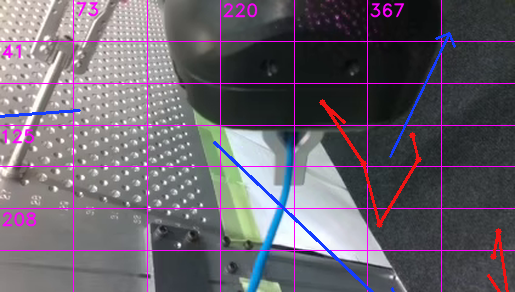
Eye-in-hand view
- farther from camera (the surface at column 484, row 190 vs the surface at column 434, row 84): surface at column 434, row 84
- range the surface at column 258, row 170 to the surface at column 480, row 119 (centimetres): 36.5
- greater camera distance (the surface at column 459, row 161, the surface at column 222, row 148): surface at column 459, row 161
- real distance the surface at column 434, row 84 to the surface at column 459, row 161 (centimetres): 17.3
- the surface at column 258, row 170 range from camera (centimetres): 52.4
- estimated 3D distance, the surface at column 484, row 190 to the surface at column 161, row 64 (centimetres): 51.4
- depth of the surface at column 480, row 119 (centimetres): 58.7
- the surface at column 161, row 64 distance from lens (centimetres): 57.3
